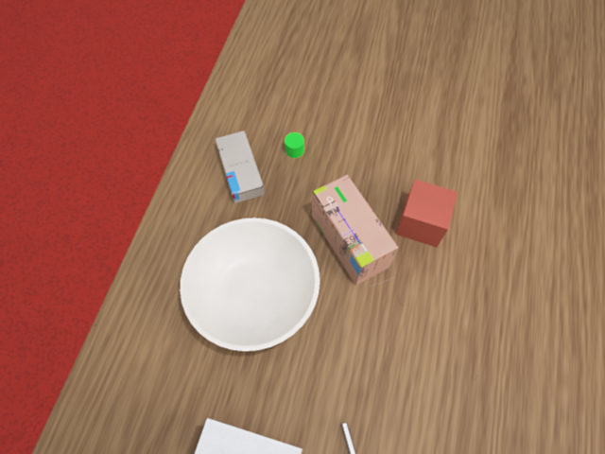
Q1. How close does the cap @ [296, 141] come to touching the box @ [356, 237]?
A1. about 5.5 cm

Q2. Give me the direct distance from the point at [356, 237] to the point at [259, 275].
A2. about 8.1 cm

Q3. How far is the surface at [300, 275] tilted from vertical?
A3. about 42°

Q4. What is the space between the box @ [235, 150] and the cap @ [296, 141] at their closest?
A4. about 2.9 cm

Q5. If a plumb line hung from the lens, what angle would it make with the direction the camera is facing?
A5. about 26°

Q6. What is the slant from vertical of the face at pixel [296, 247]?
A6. about 29°

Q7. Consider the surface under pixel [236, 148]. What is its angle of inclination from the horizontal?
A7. about 0°

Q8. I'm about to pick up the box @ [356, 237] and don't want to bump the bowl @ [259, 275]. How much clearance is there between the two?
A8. about 2.1 cm

